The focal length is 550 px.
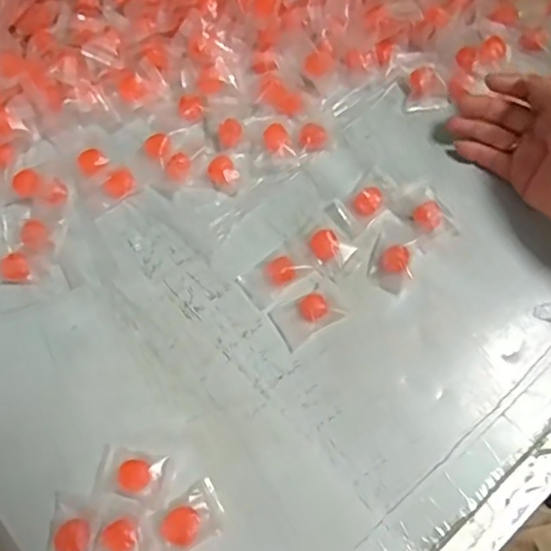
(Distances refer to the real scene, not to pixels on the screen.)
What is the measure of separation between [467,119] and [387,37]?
10.1 cm

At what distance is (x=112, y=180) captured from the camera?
439 millimetres

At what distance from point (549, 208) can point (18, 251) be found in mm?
388

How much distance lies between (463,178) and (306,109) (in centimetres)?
13.8

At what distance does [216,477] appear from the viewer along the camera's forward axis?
1.193 ft

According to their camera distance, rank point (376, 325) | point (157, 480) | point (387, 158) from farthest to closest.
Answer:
point (387, 158), point (376, 325), point (157, 480)

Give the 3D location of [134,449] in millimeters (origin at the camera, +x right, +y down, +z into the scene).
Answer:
(-95, 118, 372)

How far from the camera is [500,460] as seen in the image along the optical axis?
0.362 metres

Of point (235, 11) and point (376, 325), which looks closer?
point (376, 325)

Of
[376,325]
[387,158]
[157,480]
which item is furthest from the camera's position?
[387,158]

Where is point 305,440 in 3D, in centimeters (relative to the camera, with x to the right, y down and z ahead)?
(2.0, 11.2, 37.3)

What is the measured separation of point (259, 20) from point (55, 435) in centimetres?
35.9

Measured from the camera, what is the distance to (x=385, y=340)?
0.396 meters

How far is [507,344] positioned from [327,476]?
0.156 metres

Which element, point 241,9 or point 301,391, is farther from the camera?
point 241,9

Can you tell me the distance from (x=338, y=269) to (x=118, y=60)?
0.254 m

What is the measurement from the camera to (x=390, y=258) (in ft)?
1.322

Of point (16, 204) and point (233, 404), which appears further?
point (16, 204)

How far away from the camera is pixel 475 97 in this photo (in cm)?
42.8

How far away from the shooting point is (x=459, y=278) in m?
0.405

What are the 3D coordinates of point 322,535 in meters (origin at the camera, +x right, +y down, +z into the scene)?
(0.030, 0.167, 0.353)

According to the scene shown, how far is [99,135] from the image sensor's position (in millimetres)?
462

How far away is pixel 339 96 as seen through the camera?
0.463 meters
